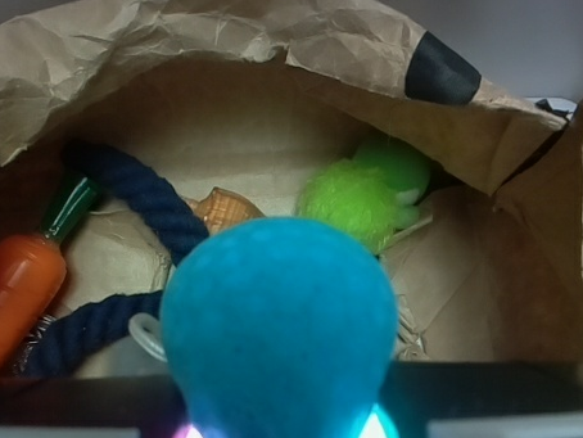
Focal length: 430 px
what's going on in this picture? a rounded blue object is up close in front of the camera, with a crumpled brown paper bag behind it holding a dark blue rope, an orange carrot-shaped thing, a fuzzy lime-green item and a few other bits.
the depth at the spot at pixel (343,221) (centimetres)? Leave out the unit. 18.5
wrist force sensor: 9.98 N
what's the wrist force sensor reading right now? the wrist force sensor reads 9.98 N.
Where along the depth axis is the brown paper bag seen at (261,14), counting from the camera (centimetres)? Leave out the unit. 13.4
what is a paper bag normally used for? carrying or holding things
Looking from the camera, how much further away is the spot at pixel (352,141) than the spot at pixel (222,32) (centimetres)? Leave out the unit. 7.0
From where this photo was taken, how far away is the lime-green plush toy seen at (370,195) (centimetres)? Leave out the unit. 18.6
